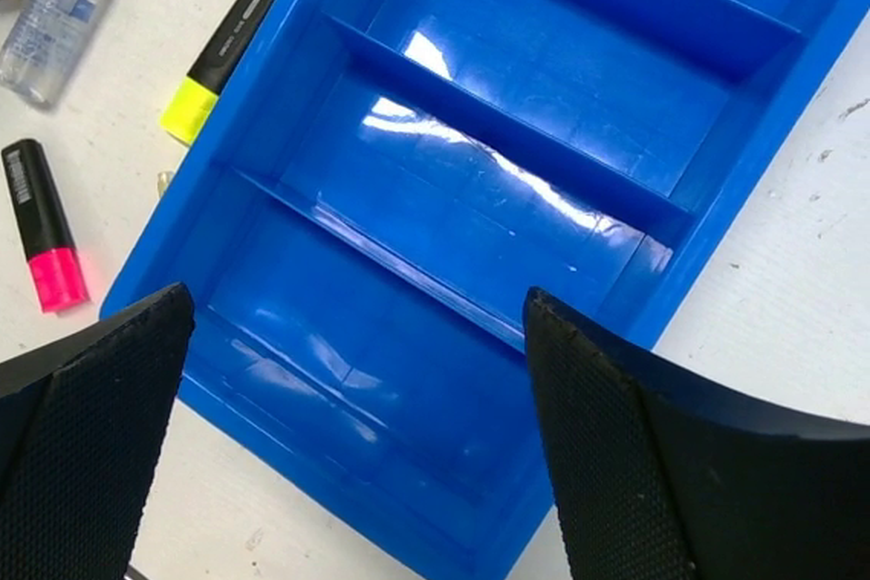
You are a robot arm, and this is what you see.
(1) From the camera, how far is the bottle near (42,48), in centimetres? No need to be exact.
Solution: It's roughly 35 cm from the lens.
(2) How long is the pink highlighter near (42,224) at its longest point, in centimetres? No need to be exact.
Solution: Somewhere around 11 cm.
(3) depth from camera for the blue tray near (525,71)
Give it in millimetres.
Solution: The camera is 309 mm from the blue tray near (525,71).
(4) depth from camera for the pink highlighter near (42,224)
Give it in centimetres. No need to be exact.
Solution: Maybe 35 cm.
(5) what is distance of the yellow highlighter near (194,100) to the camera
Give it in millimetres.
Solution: About 336 mm from the camera.
